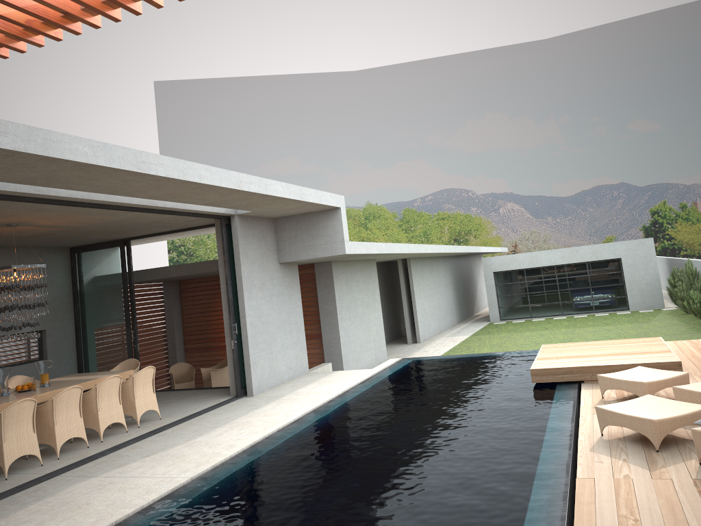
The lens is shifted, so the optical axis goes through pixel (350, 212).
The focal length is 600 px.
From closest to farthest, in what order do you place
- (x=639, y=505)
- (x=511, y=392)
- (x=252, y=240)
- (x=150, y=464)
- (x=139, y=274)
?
1. (x=639, y=505)
2. (x=150, y=464)
3. (x=511, y=392)
4. (x=252, y=240)
5. (x=139, y=274)

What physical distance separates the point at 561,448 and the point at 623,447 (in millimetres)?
557

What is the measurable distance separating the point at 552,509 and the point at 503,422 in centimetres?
261

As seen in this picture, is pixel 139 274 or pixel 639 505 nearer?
pixel 639 505

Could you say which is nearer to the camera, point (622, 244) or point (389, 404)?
point (389, 404)

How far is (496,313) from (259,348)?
16940mm

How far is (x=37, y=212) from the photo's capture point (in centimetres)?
839

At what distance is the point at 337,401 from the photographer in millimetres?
9444

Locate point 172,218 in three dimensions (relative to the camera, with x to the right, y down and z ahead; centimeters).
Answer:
(-311, 10, 1059)

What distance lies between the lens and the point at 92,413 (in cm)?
846

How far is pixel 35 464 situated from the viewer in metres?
7.55

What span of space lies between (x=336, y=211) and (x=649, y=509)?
8.26 meters

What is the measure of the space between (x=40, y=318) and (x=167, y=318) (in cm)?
429

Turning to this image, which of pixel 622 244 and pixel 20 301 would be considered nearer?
pixel 20 301

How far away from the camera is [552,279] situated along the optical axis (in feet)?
83.3

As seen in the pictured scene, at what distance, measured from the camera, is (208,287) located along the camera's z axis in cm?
1651

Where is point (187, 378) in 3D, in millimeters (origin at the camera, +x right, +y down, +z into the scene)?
(-4000, 4087, 14884)

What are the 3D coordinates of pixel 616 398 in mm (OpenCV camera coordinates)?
(3341, 2337, 7600)

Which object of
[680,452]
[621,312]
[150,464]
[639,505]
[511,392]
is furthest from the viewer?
[621,312]

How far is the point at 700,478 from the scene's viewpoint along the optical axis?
476cm

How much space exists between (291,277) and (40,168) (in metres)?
7.31

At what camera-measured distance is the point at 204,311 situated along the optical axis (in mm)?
16500

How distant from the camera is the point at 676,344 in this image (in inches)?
432
